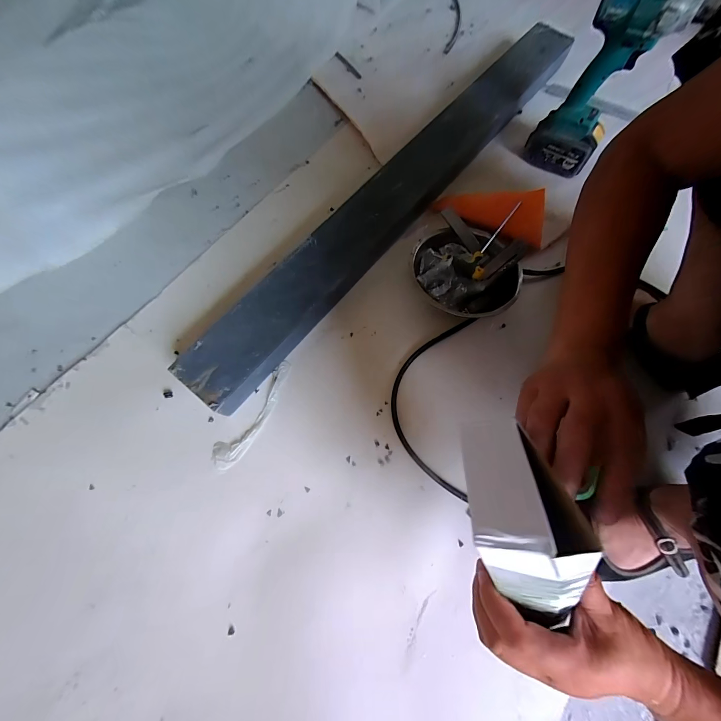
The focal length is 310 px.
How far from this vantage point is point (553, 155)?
632mm

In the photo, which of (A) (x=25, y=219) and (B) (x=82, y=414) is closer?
(B) (x=82, y=414)

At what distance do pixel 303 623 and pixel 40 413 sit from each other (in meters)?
0.51

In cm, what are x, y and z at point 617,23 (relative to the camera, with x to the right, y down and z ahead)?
(37.6, -49.5, 45.7)

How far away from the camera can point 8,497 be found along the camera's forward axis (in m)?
0.45

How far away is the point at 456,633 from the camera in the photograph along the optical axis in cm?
38.7

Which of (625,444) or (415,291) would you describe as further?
(415,291)

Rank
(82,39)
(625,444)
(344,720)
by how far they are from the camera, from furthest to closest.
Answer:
(82,39), (344,720), (625,444)

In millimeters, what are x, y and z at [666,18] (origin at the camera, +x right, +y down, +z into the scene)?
(421, -471, 429)

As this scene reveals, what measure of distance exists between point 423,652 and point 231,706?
9.33 inches

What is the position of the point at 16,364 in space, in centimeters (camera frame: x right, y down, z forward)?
(-59.3, 0.7, 53.7)

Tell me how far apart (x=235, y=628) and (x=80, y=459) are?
0.33 metres

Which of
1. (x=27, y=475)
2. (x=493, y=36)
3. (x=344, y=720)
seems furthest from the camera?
(x=493, y=36)

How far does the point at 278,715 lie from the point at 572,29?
5.401 feet

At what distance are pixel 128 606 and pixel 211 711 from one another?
0.16m

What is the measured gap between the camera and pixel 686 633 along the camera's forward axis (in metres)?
0.39

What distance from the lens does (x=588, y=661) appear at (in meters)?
0.21

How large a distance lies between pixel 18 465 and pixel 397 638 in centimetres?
58.8

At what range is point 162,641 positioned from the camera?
0.39 metres

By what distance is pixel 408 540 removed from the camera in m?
0.43

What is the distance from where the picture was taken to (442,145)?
620 mm

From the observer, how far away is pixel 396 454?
1.531ft

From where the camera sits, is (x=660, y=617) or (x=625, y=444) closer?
(x=625, y=444)
